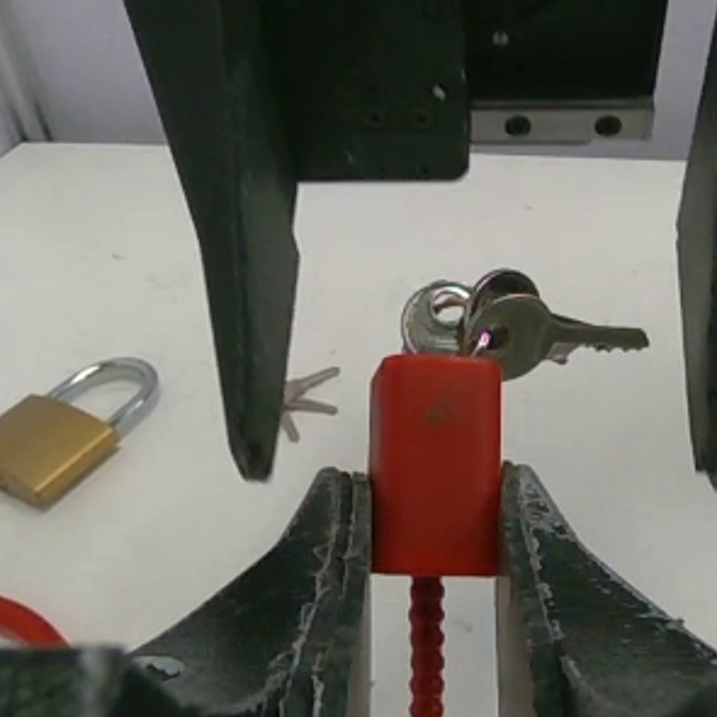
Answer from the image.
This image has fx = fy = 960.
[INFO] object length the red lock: 3.0 cm
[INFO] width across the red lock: 1.8 cm
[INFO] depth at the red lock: 13.0 cm
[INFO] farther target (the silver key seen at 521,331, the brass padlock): the brass padlock
